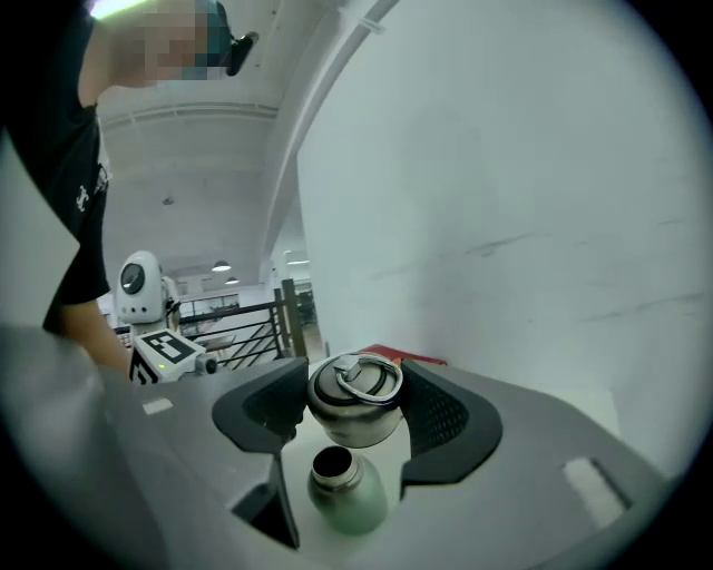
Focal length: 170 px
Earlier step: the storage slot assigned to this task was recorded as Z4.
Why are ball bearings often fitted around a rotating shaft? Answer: They reduce friction so the shaft can turn smoothly while being supported.
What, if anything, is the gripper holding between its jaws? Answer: It is holding a round metal lid with a wire ring on top.
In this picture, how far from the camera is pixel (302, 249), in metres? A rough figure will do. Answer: Approximately 5.0 metres.
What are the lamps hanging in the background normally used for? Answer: Lighting the room
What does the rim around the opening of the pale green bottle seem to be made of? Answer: Shiny metal
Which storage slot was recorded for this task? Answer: Slot Z4
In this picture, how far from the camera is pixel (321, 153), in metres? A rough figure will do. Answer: Approximately 0.8 metres.
